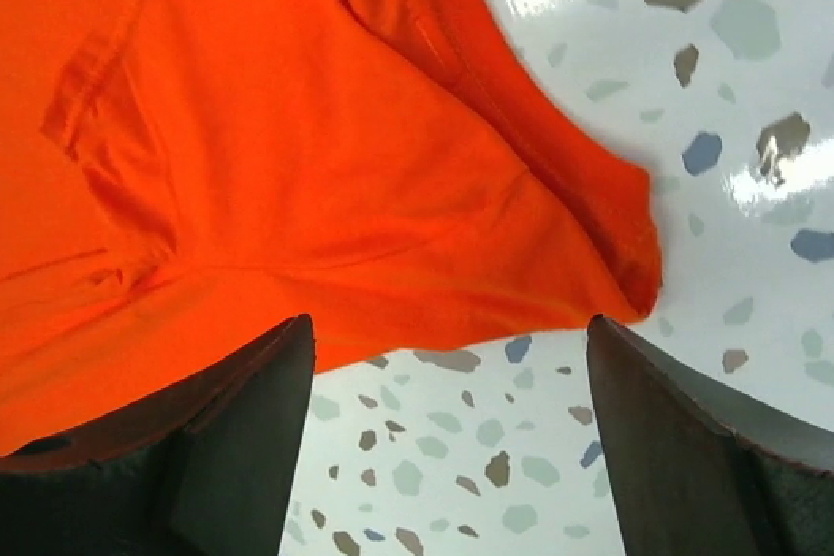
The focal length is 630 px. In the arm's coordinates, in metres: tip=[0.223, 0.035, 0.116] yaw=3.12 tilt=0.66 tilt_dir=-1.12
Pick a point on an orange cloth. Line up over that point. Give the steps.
Orange cloth: at (295, 122)
Going straight down, the gripper lands at: (537, 228)
Gap right in the picture ≈ -0.106 m
Gap up in the picture ≈ 0.036 m
Picture right, in the arm's axes = (cos(yaw), sin(yaw)) = (cos(3.12), sin(3.12)) = (-1.000, 0.022)
Picture up, in the arm's axes = (-sin(yaw), cos(yaw)) = (-0.022, -1.000)
Move = gap right × picture right + gap up × picture up = -0.106 × (-1.000, 0.022) + 0.036 × (-0.022, -1.000) = (0.105, -0.038) m
New position = tip + move = (0.223, 0.035) + (0.105, -0.038) = (0.328, -0.003) m
Distance to move = √(0.105² + (-0.038)²) = 0.112 m
Lined up to begin with (within 0.02 m)? 0.112 ≥ 0.02, so no
